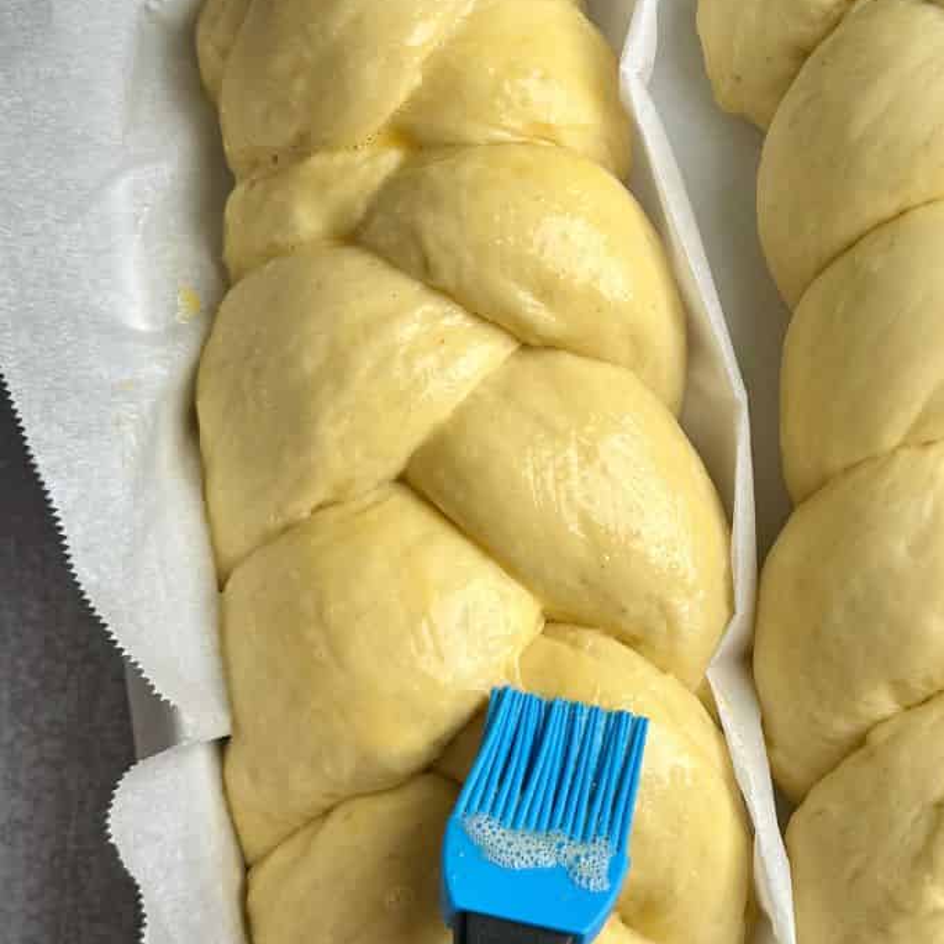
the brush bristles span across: 3.4 centimetres
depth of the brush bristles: 62.9 centimetres
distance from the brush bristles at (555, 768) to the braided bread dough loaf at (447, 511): 6.6 centimetres
